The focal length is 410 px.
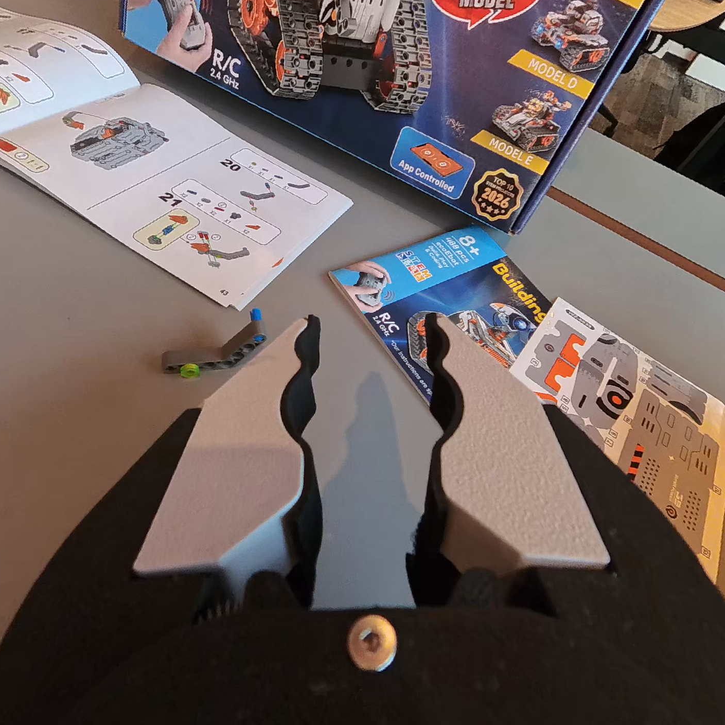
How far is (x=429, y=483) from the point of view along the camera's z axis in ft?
0.605

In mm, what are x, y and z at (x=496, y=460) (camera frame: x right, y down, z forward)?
(26, 19, 79)

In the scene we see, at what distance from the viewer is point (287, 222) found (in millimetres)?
263

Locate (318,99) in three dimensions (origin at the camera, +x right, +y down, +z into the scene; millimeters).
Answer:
(-28, -175, 273)

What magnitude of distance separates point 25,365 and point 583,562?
0.717 ft

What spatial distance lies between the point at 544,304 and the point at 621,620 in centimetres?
24.1

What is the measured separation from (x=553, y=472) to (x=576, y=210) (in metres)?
0.342

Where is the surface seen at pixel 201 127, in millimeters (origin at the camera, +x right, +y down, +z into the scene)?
(-112, -164, 292)

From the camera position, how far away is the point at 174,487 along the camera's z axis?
0.251 feet

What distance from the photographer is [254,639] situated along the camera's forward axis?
52 mm

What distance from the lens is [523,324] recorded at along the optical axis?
254 millimetres

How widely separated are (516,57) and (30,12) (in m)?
0.384

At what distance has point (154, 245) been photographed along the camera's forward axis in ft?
0.761

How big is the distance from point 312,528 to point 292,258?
0.504 ft

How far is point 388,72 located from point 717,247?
332 millimetres

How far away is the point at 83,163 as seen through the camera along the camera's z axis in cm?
24.6

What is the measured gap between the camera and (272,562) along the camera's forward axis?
7.1 cm

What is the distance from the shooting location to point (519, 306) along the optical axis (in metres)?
0.263
